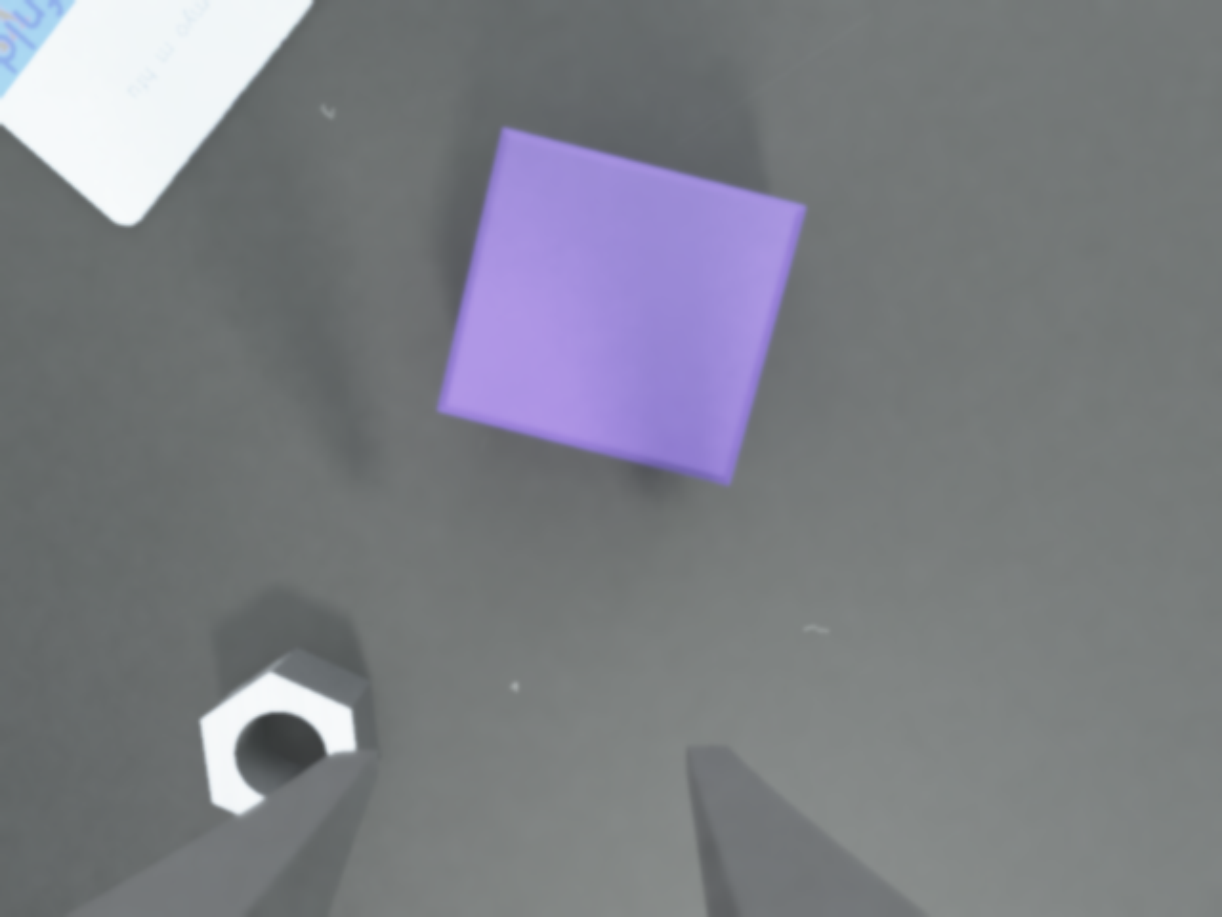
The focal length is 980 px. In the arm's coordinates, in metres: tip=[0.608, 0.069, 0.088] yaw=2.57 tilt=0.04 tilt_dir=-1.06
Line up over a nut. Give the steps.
Nut: at (283, 688)
Going straight down, the gripper lands at: (554, 665)
Error right in the picture ~ -0.045 m
Error up in the picture ~ 0.001 m
Picture right, in the arm's axes = (cos(yaw), sin(yaw)) = (cos(2.57), sin(2.57)) = (-0.841, 0.541)
Picture up, in the arm's axes = (-sin(yaw), cos(yaw)) = (-0.541, -0.841)
Move = error right * picture right + error up * picture up = -0.045 * (-0.841, 0.541) + 0.001 * (-0.541, -0.841) = (0.037, -0.025) m
New position = tip + move = (0.608, 0.069) + (0.037, -0.025) = (0.645, 0.044) m
Distance to move = sqrt(0.037**2 + (-0.025)**2) = 0.045 m
Lined up before moving (within 0.02 m)? 0.045 >= 0.02, so no
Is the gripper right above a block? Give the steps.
Block: at (619, 306)
Going straight down, the gripper lands at: (554, 665)
Error right in the picture ~ 0.012 m
Error up in the picture ~ 0.064 m
Picture right, in the arm's axes = (cos(yaw), sin(yaw)) = (cos(2.57), sin(2.57)) = (-0.841, 0.541)
Picture up, in the arm's axes = (-sin(yaw), cos(yaw)) = (-0.541, -0.841)
Move = error right * picture right + error up * picture up = 0.012 * (-0.841, 0.541) + 0.064 * (-0.541, -0.841) = (-0.045, -0.047) m
New position = tip + move = (0.608, 0.069) + (-0.045, -0.047) = (0.563, 0.022) m
Distance to move = sqrt((-0.045)**2 + (-0.047)**2) = 0.065 m
Lined up (within 0.02 m)? 0.065 >= 0.02, so no
